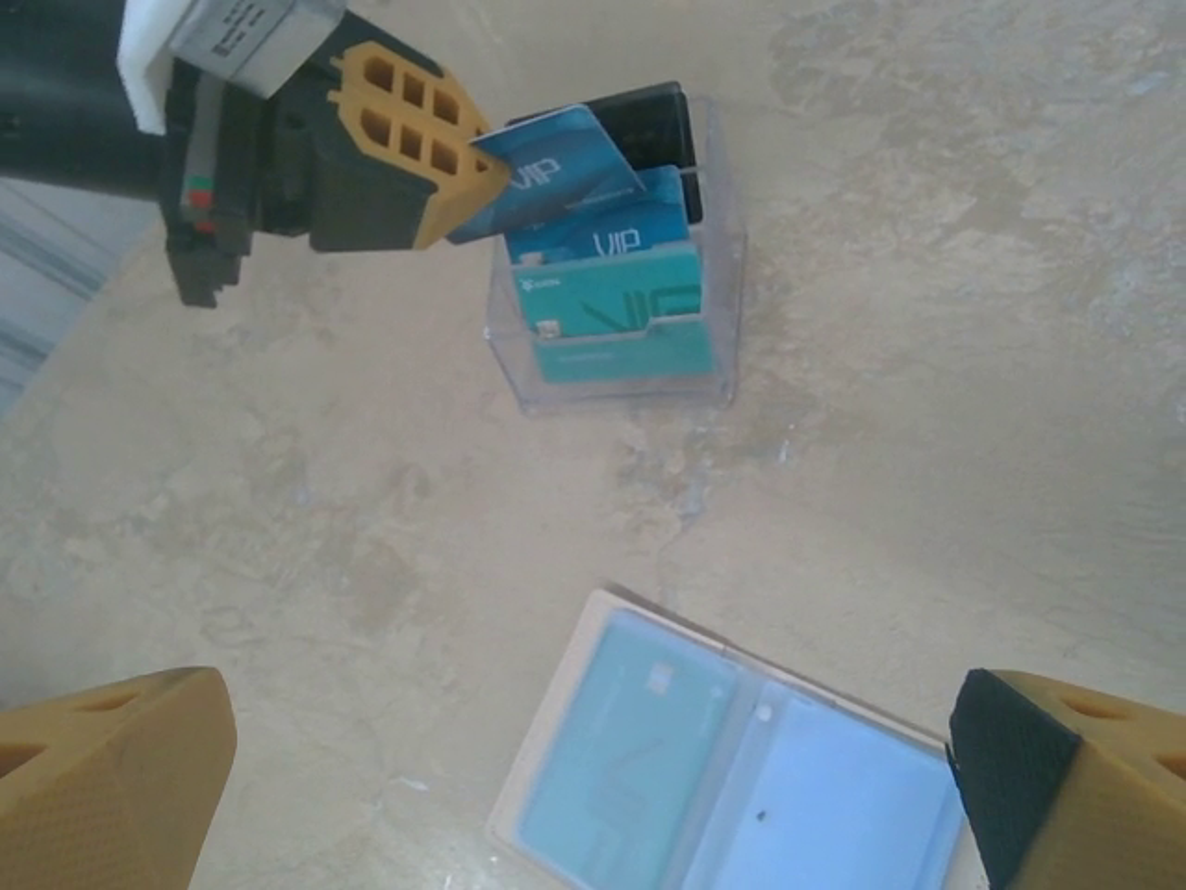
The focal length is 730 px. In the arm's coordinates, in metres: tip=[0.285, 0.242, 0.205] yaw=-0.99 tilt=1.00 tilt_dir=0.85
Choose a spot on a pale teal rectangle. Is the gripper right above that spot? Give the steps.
Pale teal rectangle: at (630, 742)
Where the gripper would land: (801, 775)
Gap right in the image: about -0.062 m
Gap up in the image: about 0.012 m
Image right, in the arm's axes = (cos(yaw), sin(yaw)) = (cos(-0.99), sin(-0.99)) = (0.549, -0.836)
Image up, in the arm's axes = (-sin(yaw), cos(yaw)) = (0.836, 0.549)
Move = gap right * image right + gap up * image up = -0.062 * (0.549, -0.836) + 0.012 * (0.836, 0.549) = (-0.024, 0.058) m
Goal = tip + move = (0.285, 0.242) + (-0.024, 0.058) = (0.261, 0.300) m
Distance to move = sqrt((-0.024)^2 + 0.058^2) = 0.063 m
Lined up (within 0.02 m)? 0.063 >= 0.02, so no
